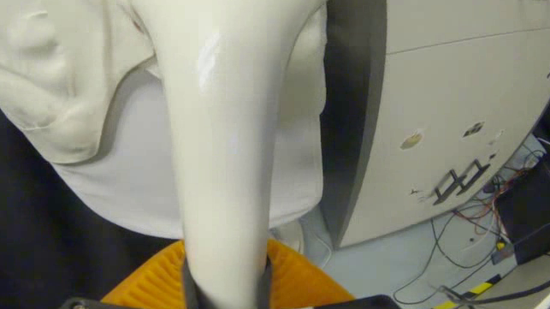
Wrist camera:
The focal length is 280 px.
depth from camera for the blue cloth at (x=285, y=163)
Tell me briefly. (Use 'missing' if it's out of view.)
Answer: missing
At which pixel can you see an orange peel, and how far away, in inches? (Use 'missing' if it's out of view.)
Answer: missing
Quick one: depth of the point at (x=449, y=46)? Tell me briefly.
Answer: Relative to the camera, the point at (x=449, y=46) sits at a depth of 8.7 inches.
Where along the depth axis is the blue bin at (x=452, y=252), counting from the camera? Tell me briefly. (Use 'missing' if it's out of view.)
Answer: missing
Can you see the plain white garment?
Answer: Yes.
